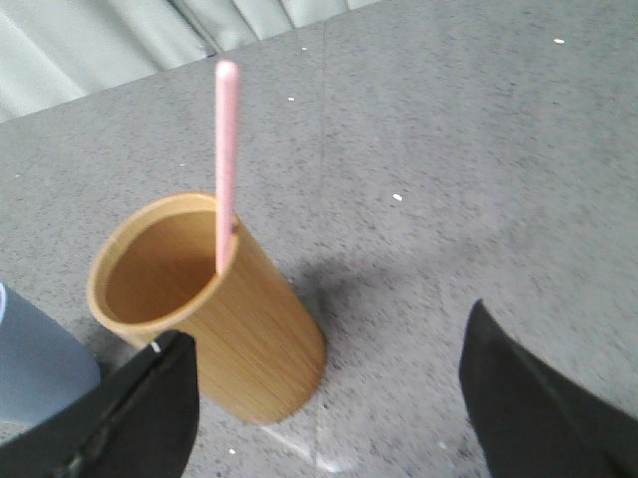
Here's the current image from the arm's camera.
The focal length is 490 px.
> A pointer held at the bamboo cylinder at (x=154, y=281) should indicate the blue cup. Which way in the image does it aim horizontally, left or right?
left
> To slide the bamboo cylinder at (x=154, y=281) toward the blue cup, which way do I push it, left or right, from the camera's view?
left
